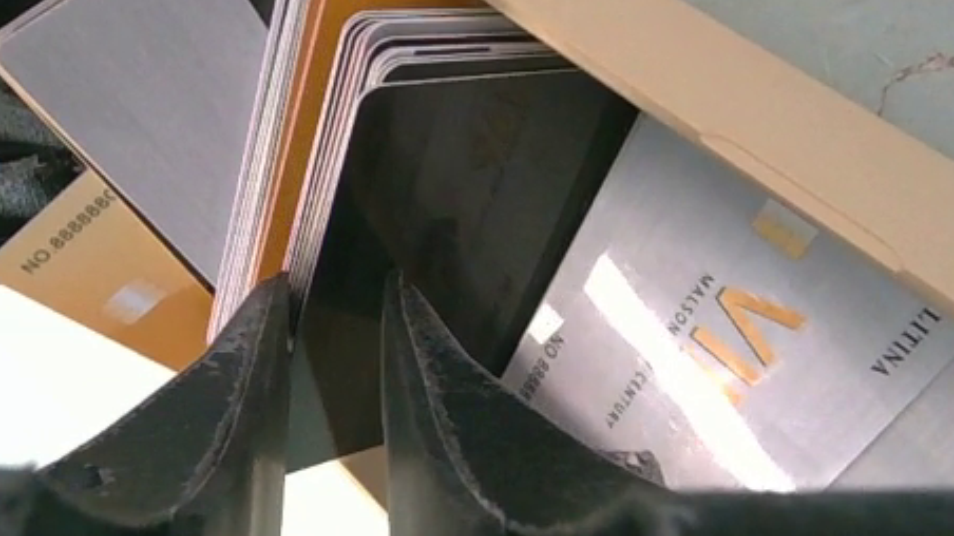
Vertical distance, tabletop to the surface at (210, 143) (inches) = 2.6
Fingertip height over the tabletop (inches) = 2.1
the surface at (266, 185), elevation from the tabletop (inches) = 2.4
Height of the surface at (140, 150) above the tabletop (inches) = 2.9
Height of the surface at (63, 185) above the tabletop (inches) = 3.0
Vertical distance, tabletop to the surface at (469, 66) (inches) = 1.6
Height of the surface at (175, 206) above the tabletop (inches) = 2.7
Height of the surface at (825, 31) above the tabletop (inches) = 0.0
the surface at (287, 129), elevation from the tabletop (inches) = 2.4
